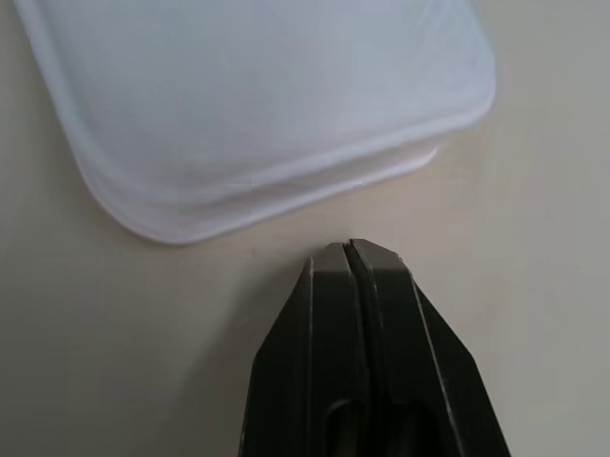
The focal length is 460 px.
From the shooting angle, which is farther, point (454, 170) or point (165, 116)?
point (454, 170)

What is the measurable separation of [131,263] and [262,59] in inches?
1.83

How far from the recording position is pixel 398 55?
98 mm

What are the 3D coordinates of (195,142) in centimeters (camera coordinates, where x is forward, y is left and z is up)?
(8.2, 1.9, 1.5)

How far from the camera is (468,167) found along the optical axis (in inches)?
4.63

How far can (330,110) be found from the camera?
9.0cm

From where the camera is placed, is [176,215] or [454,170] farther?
[454,170]

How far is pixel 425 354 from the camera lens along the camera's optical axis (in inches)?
2.37

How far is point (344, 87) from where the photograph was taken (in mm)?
91

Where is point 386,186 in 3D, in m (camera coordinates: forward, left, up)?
(0.108, -0.020, 0.010)

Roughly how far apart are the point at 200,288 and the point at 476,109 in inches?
2.88

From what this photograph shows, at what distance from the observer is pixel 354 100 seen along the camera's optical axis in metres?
0.09

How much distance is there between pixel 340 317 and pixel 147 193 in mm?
41

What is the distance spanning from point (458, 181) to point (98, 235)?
8.5cm

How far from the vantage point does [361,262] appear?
0.250 feet

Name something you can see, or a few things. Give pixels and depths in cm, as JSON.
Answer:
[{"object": "box", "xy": [257, 90], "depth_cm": 8.6}]

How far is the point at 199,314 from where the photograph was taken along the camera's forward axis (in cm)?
8.9
